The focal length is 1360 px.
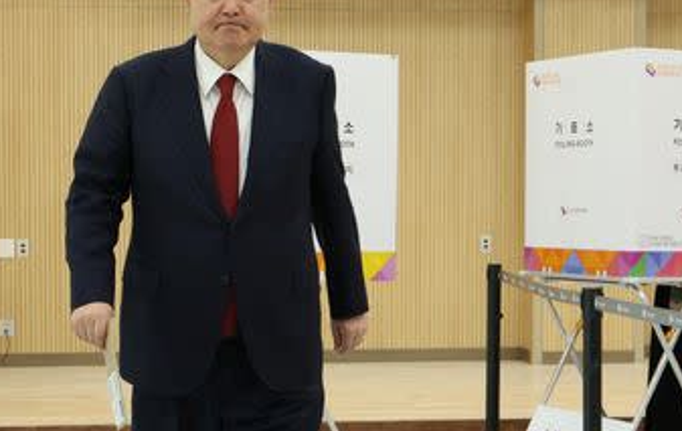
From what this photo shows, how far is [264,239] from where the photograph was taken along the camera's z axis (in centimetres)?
227

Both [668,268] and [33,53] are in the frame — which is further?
[33,53]

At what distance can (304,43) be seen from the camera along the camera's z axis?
28.3 feet

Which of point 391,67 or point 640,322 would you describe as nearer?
point 391,67

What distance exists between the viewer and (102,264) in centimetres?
229

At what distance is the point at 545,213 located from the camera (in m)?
5.17

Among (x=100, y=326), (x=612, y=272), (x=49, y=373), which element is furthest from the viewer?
(x=49, y=373)

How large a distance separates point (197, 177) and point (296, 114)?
0.70ft

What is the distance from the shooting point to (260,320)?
88.5 inches

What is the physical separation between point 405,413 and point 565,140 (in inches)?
71.1

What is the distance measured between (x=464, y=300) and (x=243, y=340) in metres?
6.56

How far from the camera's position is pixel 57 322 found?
8310 mm

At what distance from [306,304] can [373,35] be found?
6.46 meters

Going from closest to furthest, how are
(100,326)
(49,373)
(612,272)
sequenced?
(100,326) → (612,272) → (49,373)

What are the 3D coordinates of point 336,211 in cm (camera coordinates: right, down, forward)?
(-1, -1, 247)

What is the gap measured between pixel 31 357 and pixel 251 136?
631 centimetres

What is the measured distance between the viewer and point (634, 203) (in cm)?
488

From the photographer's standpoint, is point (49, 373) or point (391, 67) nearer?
point (391, 67)

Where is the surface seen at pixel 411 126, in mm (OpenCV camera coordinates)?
(443, -561, 8711)

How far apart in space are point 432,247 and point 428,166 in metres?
0.51

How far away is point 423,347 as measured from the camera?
28.5 feet

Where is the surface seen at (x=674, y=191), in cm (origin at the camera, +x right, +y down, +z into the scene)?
(118, -8, 495)

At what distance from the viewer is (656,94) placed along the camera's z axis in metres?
4.90
